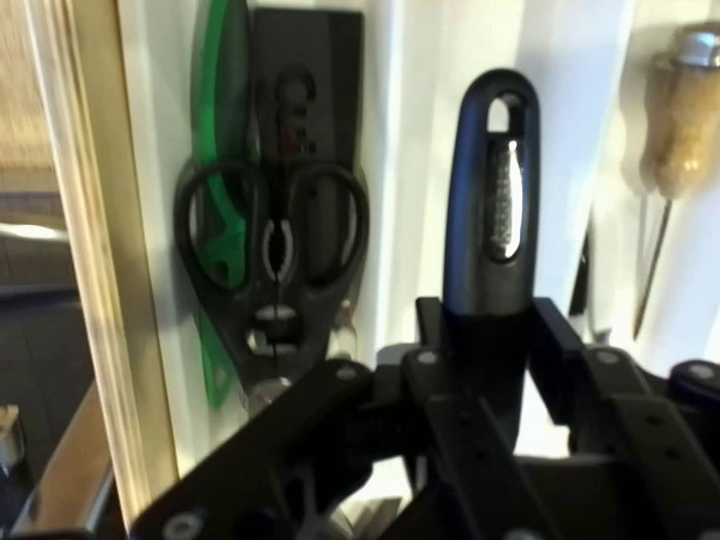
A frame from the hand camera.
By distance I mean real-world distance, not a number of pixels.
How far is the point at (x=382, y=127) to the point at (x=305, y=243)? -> 6.2 cm
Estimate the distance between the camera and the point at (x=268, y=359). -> 25.5 cm
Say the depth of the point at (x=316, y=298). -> 25.0 cm
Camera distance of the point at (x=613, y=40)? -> 21.6 cm
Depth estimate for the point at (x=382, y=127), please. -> 22.1 cm
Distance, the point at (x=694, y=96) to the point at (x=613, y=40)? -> 5.7 cm
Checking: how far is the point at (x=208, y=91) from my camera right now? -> 22.3 cm
